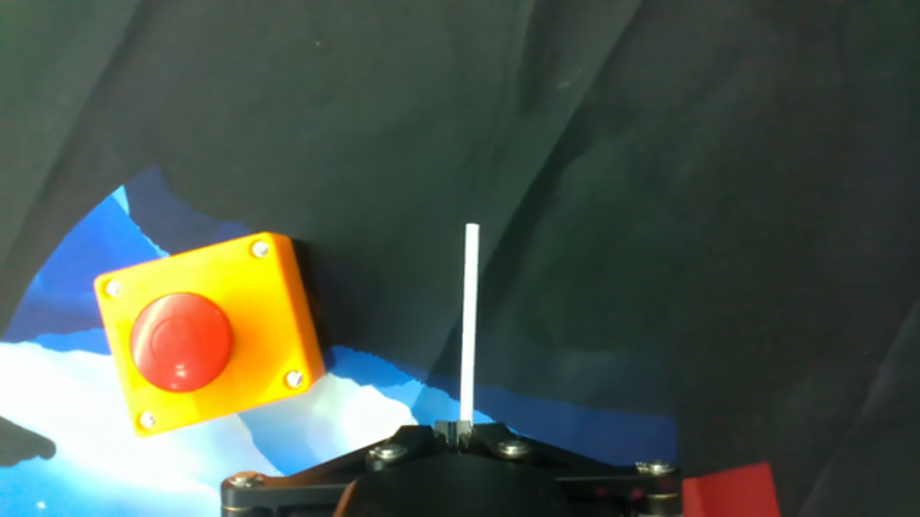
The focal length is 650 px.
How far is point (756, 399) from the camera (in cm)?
34.4
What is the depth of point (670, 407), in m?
0.343
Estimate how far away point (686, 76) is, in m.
0.348
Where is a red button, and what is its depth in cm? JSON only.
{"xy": [183, 331], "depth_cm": 25.5}
